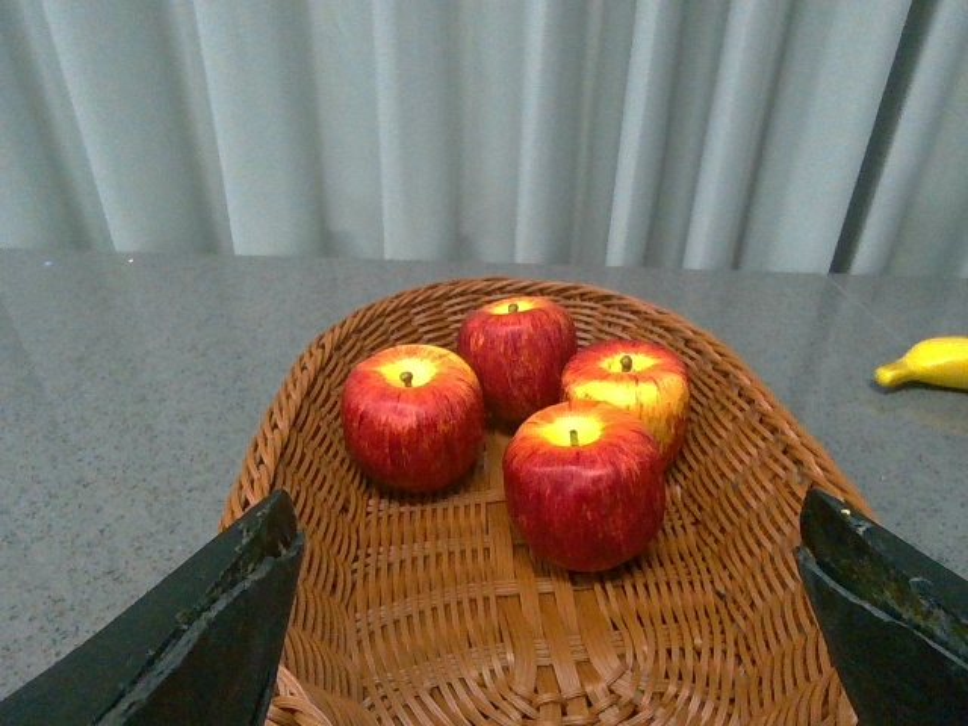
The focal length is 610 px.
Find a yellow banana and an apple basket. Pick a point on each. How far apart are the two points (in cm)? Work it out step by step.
Yellow banana: at (935, 362), depth ≈ 42.0 cm
Apple basket: at (428, 620), depth ≈ 24.6 cm
Difference across the image ≈ 35.7 cm
Depth difference = 42.0 - 24.6 = 17.4 cm
Total distance = √(difference across the image² + depth difference²) = √(35.7² + 17.4²) = 39.7 cm
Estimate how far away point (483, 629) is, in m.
0.244
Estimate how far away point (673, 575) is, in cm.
26.8
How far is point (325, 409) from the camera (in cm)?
31.1
